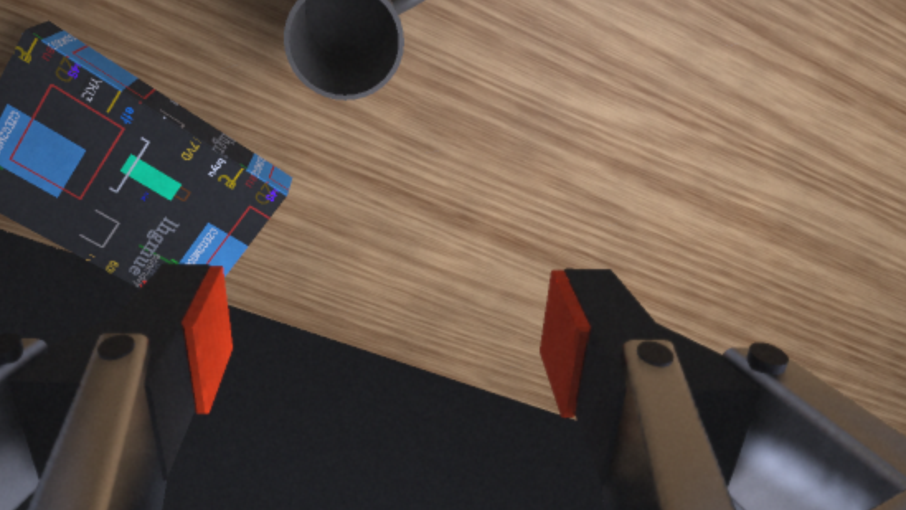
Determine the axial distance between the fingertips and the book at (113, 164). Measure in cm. 31.2 cm
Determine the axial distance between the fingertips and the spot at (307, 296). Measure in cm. 35.0 cm
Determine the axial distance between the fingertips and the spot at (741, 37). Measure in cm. 35.8 cm
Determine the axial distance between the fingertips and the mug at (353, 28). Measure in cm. 34.4 cm
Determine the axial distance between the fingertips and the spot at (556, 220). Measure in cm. 35.6 cm
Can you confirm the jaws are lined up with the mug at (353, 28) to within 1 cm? no
